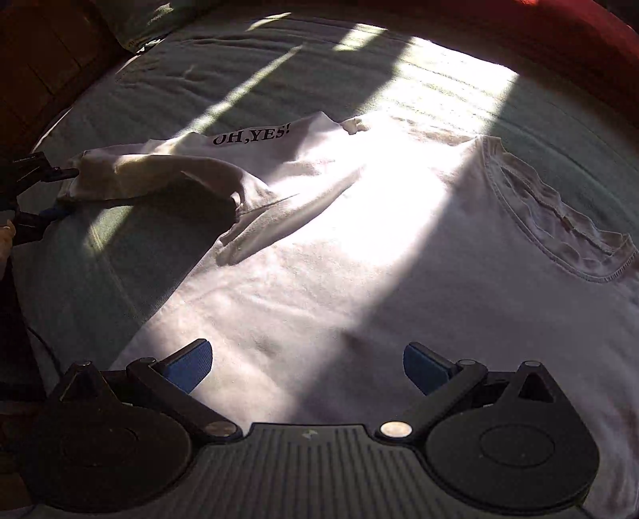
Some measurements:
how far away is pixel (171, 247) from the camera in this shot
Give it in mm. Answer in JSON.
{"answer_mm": 251}
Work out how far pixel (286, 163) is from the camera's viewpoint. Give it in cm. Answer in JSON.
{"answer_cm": 26.3}
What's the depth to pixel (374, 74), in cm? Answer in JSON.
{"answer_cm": 30.7}
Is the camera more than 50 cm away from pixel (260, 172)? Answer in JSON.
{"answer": false}
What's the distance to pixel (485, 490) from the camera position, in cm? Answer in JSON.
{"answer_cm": 3.4}
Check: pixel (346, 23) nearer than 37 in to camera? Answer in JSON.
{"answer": true}
